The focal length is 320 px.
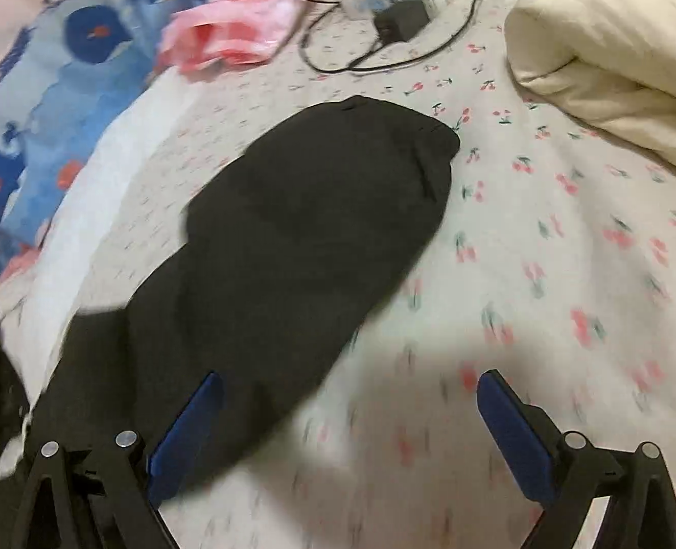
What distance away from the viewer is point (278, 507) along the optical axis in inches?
4.96

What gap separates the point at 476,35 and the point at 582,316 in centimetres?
22.8

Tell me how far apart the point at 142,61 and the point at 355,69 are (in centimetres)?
77.6

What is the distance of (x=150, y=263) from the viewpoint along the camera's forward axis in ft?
0.926

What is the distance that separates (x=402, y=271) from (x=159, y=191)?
334mm

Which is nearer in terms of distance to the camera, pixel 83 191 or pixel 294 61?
pixel 294 61

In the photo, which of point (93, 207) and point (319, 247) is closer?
point (319, 247)

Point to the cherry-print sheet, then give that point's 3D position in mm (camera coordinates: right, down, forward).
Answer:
(579,284), at (101, 3, 104)

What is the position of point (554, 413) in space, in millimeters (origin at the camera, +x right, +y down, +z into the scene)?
(82, 52, 90)

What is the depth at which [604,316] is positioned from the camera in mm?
94

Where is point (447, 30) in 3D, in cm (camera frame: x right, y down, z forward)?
(9.6, -22.1, 20.7)

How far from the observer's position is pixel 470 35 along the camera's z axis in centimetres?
18.7

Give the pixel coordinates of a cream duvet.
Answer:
(645, 64)

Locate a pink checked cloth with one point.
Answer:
(227, 23)

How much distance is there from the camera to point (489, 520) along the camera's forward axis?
0.085 m

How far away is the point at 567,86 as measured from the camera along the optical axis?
0.417 feet

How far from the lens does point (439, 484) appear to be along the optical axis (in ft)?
0.330

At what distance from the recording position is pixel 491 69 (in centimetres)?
16.6

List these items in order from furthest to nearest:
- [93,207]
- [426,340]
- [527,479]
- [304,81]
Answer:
[93,207]
[304,81]
[426,340]
[527,479]

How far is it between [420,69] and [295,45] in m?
0.250
